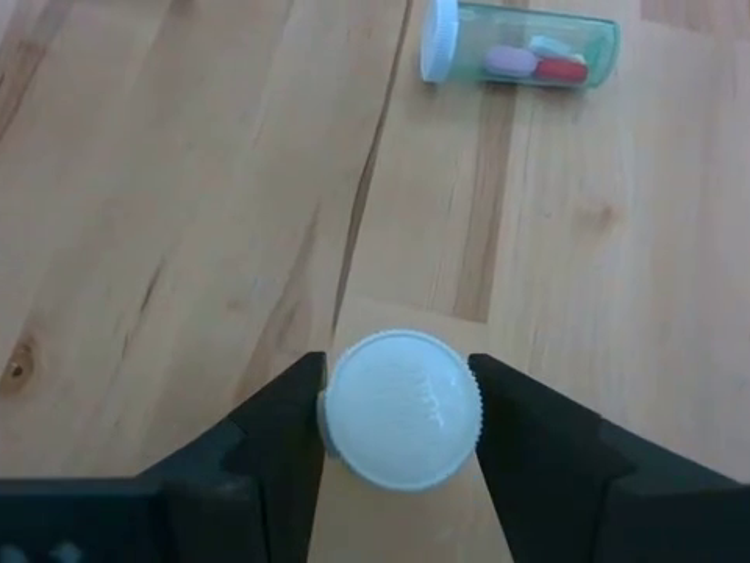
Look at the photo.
Q1. A robot computes the horizontal offset from the small white-capped bottle at (402,410) to the teal bottle at (521,44) in image pixels, with x increasing rightward. Is that offset negative or positive?
A1. positive

Q2. Suppose a depth sensor read the small white-capped bottle at (402,410) as exactly as far away as the teal bottle at (521,44), and the reading for the teal bottle at (521,44) was accurate. Was the reading for the small white-capped bottle at (402,410) too high or too low?
A2. too high

Q3. Which way does the teal bottle at (521,44) slide in the picture if it's pulled away from the small white-capped bottle at (402,410), right or left?
A3. right

Q4. If they were matching objects, which would take up fewer pixels in this wrist-camera shot, the teal bottle at (521,44) or the small white-capped bottle at (402,410)?
A4. the teal bottle

